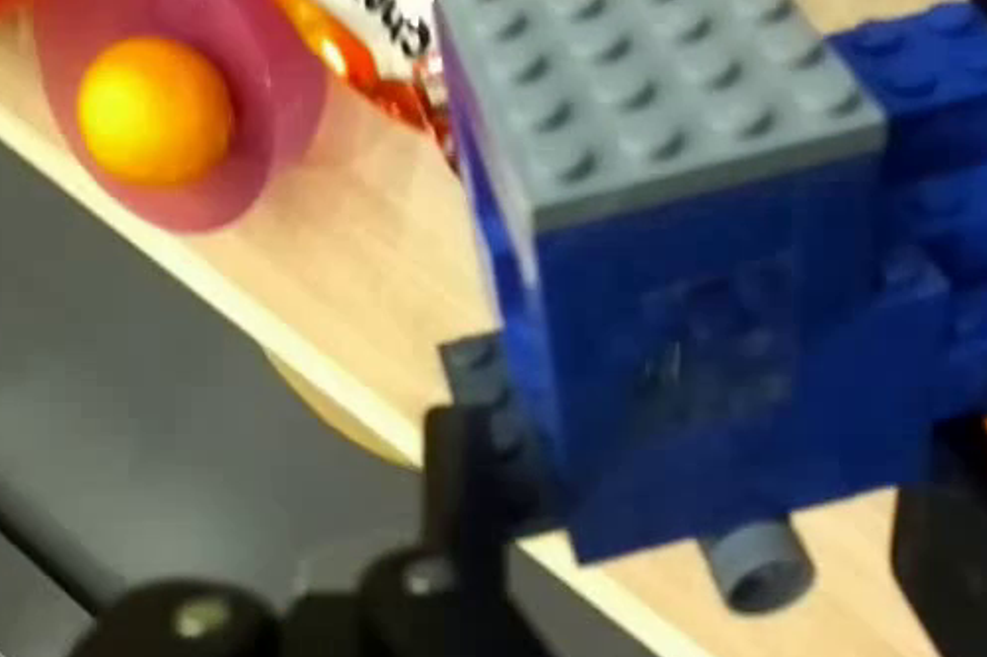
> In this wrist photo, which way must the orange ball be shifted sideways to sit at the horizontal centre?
right
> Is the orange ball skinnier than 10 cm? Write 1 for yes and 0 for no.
1
